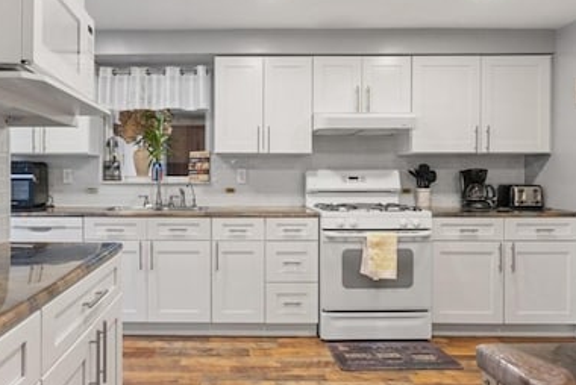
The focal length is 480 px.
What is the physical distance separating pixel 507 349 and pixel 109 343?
1.32m

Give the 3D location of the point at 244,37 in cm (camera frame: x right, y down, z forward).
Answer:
(-35, -123, 377)

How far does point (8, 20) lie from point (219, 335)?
9.32 feet

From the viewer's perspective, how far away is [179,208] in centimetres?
386

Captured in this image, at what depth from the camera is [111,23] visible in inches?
137

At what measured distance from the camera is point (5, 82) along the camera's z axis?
1218mm

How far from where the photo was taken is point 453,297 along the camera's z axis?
12.4 feet

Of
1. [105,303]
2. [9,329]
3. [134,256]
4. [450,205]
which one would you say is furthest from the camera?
[450,205]

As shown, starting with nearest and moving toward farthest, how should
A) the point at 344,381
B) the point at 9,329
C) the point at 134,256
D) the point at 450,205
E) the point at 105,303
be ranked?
the point at 9,329 → the point at 105,303 → the point at 344,381 → the point at 134,256 → the point at 450,205

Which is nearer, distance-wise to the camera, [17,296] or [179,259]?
[17,296]

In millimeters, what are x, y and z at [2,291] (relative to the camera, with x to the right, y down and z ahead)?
(-691, 242, 1085)

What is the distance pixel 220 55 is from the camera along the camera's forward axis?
3.80 meters

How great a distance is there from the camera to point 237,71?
3.81 m

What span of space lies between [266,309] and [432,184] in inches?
73.0

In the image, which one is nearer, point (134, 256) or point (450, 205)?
point (134, 256)

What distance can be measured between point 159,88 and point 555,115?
318 cm

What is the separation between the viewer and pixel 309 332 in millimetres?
3639

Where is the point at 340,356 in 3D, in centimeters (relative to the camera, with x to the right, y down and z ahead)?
(32, 107, 322)

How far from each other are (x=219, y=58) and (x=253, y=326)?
2.10m

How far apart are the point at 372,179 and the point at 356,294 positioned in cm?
110

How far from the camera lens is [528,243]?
3.82 meters

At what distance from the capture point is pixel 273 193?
4.20 m

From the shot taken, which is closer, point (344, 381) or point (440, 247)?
point (344, 381)
